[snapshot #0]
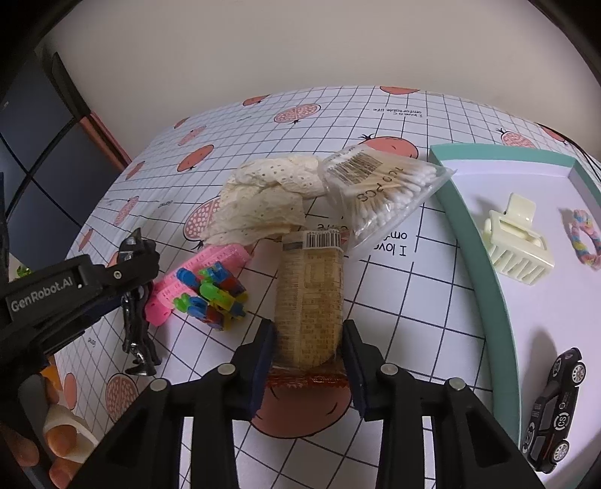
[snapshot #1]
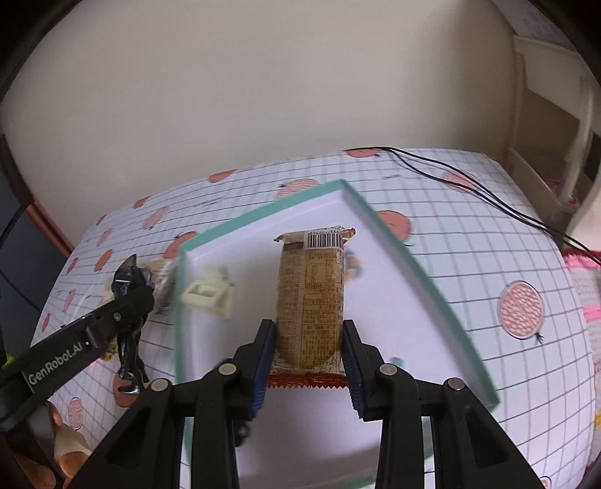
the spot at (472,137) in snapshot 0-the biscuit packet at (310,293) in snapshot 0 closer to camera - The biscuit packet at (310,293) in snapshot 0
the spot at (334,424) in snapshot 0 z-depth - 10 centimetres
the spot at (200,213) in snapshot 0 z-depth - 23 centimetres
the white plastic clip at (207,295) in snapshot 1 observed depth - 21 centimetres
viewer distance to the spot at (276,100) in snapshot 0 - 35 centimetres
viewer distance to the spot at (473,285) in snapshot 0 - 12 centimetres
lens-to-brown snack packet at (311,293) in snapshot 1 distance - 12 centimetres
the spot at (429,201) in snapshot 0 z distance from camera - 16 centimetres
